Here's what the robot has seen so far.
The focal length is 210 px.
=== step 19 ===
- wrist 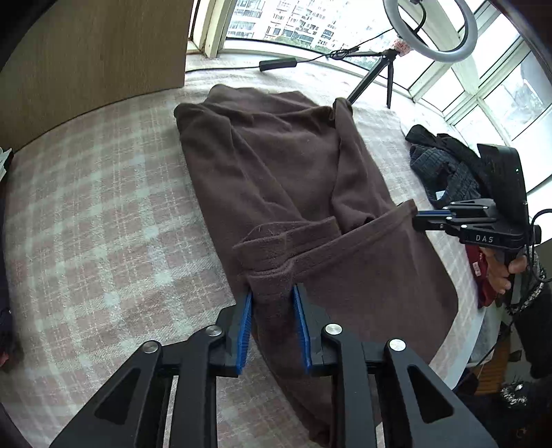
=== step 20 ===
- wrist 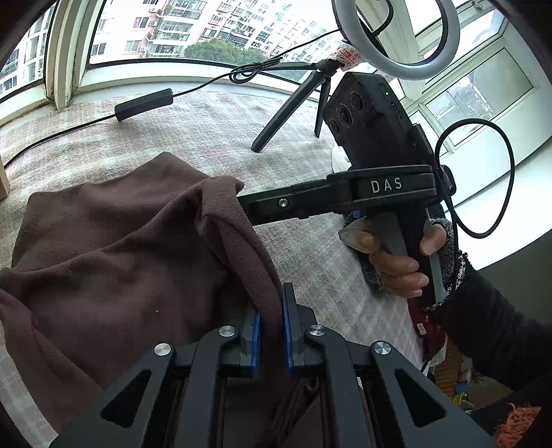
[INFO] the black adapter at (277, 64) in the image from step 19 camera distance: 286 mm
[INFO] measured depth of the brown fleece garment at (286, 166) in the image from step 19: 190 mm
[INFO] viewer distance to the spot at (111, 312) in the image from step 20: 90 mm
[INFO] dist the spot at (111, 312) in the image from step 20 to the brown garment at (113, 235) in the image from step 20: 54 mm
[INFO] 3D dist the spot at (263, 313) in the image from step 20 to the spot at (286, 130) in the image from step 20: 322 mm
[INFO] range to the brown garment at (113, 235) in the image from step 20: 116 mm
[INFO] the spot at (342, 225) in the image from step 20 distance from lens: 303 mm
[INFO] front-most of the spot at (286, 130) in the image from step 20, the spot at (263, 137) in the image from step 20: The spot at (263, 137) in the image from step 20
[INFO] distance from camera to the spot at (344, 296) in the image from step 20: 245 mm
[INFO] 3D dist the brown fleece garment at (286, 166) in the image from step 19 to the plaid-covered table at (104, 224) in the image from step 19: 167 mm
